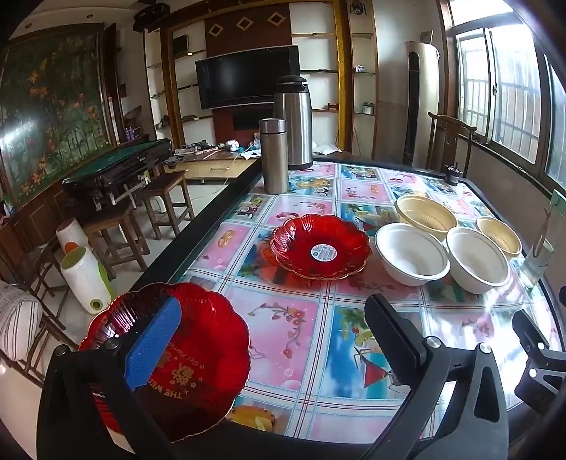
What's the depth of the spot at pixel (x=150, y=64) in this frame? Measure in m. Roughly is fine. 2.0 metres
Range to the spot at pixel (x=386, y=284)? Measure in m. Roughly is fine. 0.3 metres
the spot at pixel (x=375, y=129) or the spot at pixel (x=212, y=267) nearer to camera the spot at pixel (x=212, y=267)
